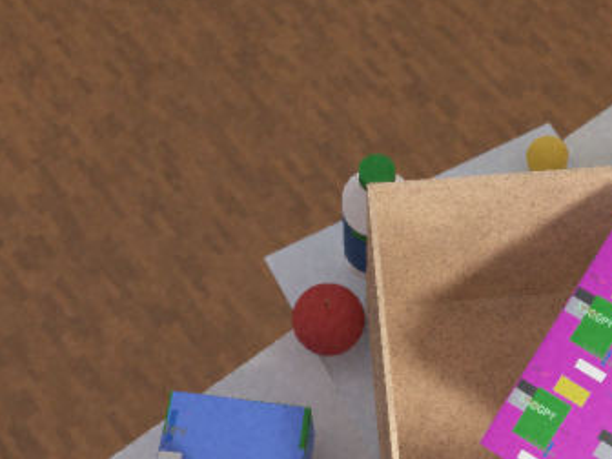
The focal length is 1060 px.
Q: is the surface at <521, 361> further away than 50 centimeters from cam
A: yes
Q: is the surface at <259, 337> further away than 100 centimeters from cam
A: yes
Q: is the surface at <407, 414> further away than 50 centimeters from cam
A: yes
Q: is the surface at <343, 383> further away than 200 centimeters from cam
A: no
